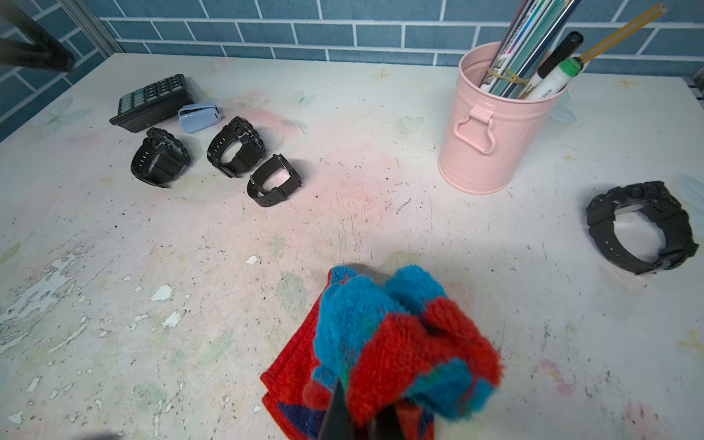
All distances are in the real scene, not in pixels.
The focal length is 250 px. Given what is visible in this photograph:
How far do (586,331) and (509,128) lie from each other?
18.7cm

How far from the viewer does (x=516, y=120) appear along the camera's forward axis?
0.23 metres

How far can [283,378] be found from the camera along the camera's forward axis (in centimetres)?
21.6

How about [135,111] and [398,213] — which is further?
[135,111]

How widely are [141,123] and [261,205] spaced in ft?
0.96

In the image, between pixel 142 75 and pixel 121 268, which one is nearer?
pixel 121 268

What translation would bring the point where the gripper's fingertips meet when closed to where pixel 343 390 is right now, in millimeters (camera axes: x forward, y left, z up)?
(-20, 4, 5)

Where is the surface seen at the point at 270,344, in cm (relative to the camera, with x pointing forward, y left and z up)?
(23.9, 8.3, -10.5)

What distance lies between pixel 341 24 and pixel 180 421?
0.59 metres

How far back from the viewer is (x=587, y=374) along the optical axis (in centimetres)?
20.8

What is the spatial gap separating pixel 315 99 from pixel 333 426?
0.46m

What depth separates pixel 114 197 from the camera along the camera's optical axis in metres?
0.35

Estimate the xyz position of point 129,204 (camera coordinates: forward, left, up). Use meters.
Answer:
(0.345, 0.316, 0.031)

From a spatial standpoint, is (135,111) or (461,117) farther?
(135,111)

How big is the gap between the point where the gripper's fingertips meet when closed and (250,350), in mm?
185

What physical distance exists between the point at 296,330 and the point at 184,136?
1.217ft

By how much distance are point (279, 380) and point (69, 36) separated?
82.5cm

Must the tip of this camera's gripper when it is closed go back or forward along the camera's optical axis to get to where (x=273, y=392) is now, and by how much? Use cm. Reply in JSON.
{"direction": "forward", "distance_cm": 11.7}

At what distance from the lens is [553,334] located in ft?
0.74

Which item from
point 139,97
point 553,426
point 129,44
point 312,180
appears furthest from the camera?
point 129,44

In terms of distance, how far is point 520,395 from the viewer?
204 mm

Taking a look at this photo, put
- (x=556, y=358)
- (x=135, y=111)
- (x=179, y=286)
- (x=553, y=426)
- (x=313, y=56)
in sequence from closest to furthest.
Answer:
(x=553, y=426)
(x=556, y=358)
(x=179, y=286)
(x=135, y=111)
(x=313, y=56)

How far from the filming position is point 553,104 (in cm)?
21.8

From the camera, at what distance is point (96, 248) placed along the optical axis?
313 millimetres

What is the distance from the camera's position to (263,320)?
0.25 meters

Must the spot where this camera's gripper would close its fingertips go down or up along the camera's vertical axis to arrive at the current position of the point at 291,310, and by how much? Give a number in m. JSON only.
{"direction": "down", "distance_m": 0.028}

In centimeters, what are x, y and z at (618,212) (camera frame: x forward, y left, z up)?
(25.9, -27.6, 1.6)
